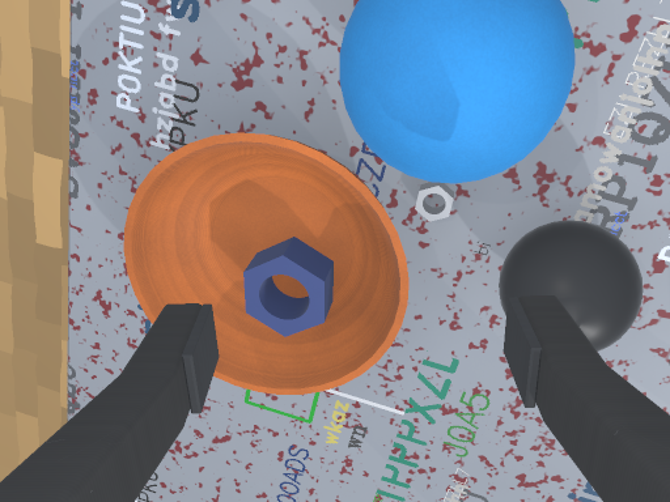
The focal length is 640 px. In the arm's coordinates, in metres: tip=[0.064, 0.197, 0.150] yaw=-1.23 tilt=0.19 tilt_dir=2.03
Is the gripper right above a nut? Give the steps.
Nut: pixel (431, 211)
Spot straight below the gripper: (405, 181)
Gap right in the picture ~ 0.010 m
Gap up in the picture ~ -0.010 m
Picture right, in the arm's axes = (cos(yaw), sin(yaw)) = (cos(-1.23), sin(-1.23)) = (0.334, -0.942)
Picture up, in the arm's axes = (-sin(yaw), cos(yaw)) = (0.942, 0.334)
Move = gap right * picture right + gap up * picture up = 0.010 * (0.334, -0.942) + (-0.010) * (0.942, 0.334) = (-0.006, -0.013) m
Goal = tip + move = (0.064, 0.197) + (-0.006, -0.013) = (0.058, 0.184) m
Length of the move = sqrt((-0.006)**2 + (-0.013)**2) = 0.014 m
Lined up (within 0.02 m)? 0.014 < 0.02, so yes
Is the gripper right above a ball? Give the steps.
Ball: pixel (456, 81)
Spot straight below the gripper: (405, 181)
Gap right in the picture ~ 0.019 m
Gap up in the picture ~ 0.051 m
Picture right, in the arm's axes = (cos(yaw), sin(yaw)) = (cos(-1.23), sin(-1.23)) = (0.334, -0.942)
Picture up, in the arm's axes = (-sin(yaw), cos(yaw)) = (0.942, 0.334)
Move = gap right * picture right + gap up * picture up = 0.019 * (0.334, -0.942) + 0.051 * (0.942, 0.334) = (0.054, -0.001) m
Goal = tip + move = (0.064, 0.197) + (0.054, -0.001) = (0.118, 0.196) m
Length of the move = sqrt(0.054**2 + (-0.001)**2) = 0.054 m
Lined up (within 0.02 m)? 0.054 >= 0.02, so no
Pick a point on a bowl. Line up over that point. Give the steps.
Bowl: pixel (253, 213)
Spot straight below the gripper: (405, 181)
Gap right in the picture ~ -0.060 m
Gap up in the picture ~ -0.015 m
Picture right, in the arm's axes = (cos(yaw), sin(yaw)) = (cos(-1.23), sin(-1.23)) = (0.334, -0.942)
Picture up, in the arm's axes = (-sin(yaw), cos(yaw)) = (0.942, 0.334)
Move = gap right * picture right + gap up * picture up = -0.060 * (0.334, -0.942) + (-0.015) * (0.942, 0.334) = (-0.034, 0.052) m
Goal = tip + move = (0.064, 0.197) + (-0.034, 0.052) = (0.030, 0.249) m
Length of the move = sqrt((-0.034)**2 + 0.052**2) = 0.062 m
Lined up before moving (within 0.02 m)? 0.062 >= 0.02, so no
